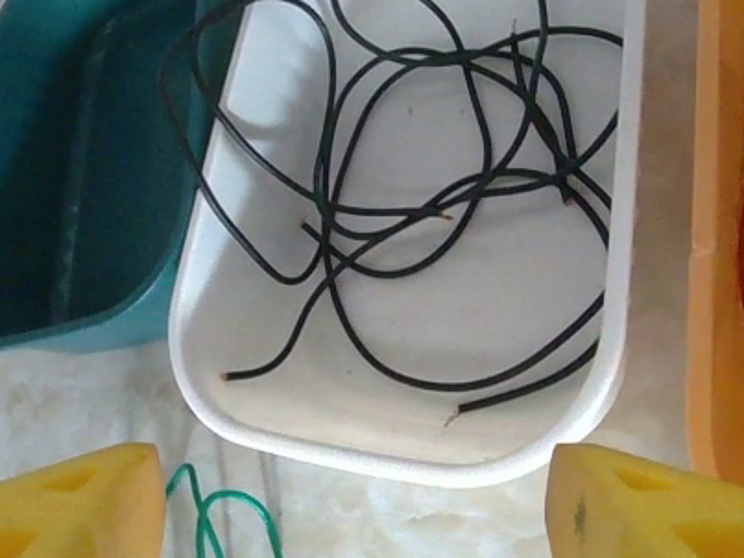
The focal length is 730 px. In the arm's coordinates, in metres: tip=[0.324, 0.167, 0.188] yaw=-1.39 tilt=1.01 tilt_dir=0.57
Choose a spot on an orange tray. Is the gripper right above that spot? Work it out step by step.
Orange tray: at (720, 124)
Spot straight below the gripper: (635, 525)
Error right in the picture: about 0.052 m
Error up in the picture: about 0.099 m
Picture right, in the arm's axes = (cos(yaw), sin(yaw)) = (cos(-1.39), sin(-1.39)) = (0.180, -0.984)
Picture up, in the arm's axes = (-sin(yaw), cos(yaw)) = (0.984, 0.180)
Move = error right * picture right + error up * picture up = 0.052 * (0.180, -0.984) + 0.099 * (0.984, 0.180) = (0.107, -0.033) m
Goal = tip + move = (0.324, 0.167) + (0.107, -0.033) = (0.431, 0.134) m
Distance to move = sqrt(0.107^2 + (-0.033)^2) = 0.112 m
Lined up (within 0.02 m)? 0.112 >= 0.02, so no
